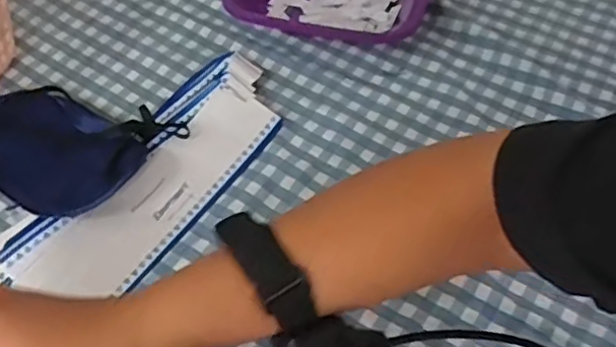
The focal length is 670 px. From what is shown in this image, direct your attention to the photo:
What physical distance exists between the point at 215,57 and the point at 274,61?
0.178 ft

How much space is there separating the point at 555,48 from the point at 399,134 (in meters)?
0.18

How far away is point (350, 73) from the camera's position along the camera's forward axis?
0.59 m

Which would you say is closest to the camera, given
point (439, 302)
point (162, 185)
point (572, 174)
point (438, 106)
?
point (572, 174)

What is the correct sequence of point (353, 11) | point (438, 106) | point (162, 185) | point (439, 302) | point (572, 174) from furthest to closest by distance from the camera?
point (353, 11) → point (438, 106) → point (162, 185) → point (439, 302) → point (572, 174)

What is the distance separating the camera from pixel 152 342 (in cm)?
31.2

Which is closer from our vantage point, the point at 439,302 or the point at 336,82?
the point at 439,302

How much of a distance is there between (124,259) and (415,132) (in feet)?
0.82

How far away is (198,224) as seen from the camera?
492 millimetres

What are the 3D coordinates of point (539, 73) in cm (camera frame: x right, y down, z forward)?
(20.1, -8.7, 57.6)

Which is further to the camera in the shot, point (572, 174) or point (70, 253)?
point (70, 253)

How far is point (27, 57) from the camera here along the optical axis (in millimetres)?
601

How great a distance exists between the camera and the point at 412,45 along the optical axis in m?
0.61

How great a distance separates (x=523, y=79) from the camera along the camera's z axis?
57.3 centimetres

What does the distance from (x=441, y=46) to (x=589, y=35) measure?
0.454ft

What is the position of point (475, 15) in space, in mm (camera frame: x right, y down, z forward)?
(158, -149, 624)

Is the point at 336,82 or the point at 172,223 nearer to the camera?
the point at 172,223

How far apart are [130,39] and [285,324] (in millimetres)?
377

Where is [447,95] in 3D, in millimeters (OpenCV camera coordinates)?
(118, -66, 565)

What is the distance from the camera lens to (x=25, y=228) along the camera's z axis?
1.545ft

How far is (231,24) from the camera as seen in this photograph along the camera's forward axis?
0.62m

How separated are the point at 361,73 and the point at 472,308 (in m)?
0.23

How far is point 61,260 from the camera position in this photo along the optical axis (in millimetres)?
464
